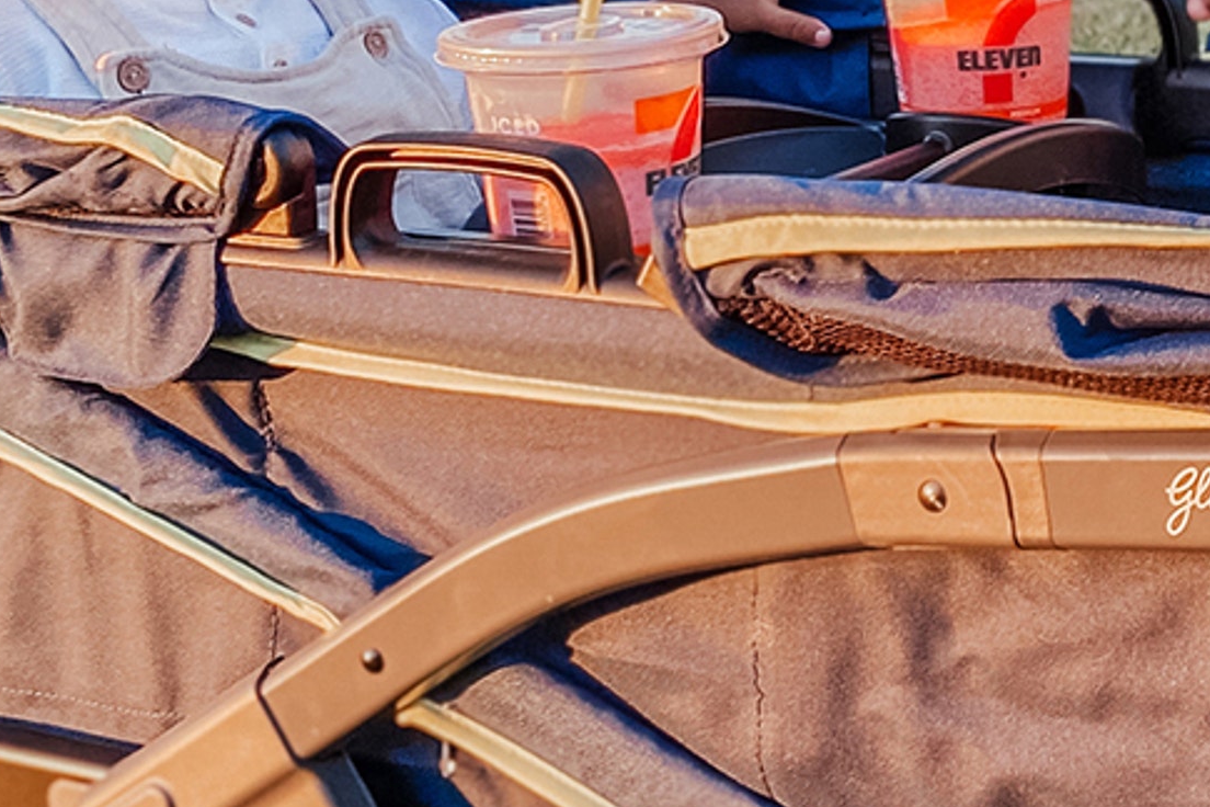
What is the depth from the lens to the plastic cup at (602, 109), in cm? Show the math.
Edge pixels: (438, 42), (725, 42)
Physical span parallel to the image plane ~ 22.4 cm
Apparent span = 725 - 438 = 287 px
Focal length ~ 2490 px
Distance from the camera = focal length * physical span / apparent span = 2490 * 22.4 / 287 = 194.3 cm
